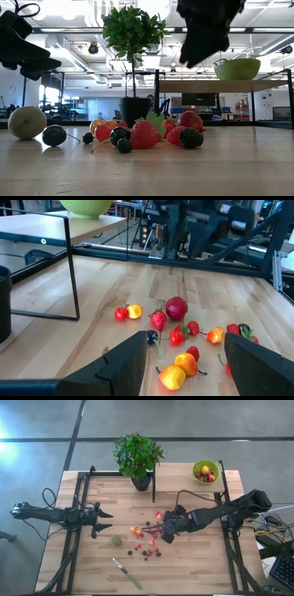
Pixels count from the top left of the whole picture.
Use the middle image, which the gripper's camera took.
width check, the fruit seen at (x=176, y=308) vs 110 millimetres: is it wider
No.
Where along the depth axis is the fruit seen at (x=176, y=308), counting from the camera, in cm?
40 centimetres.
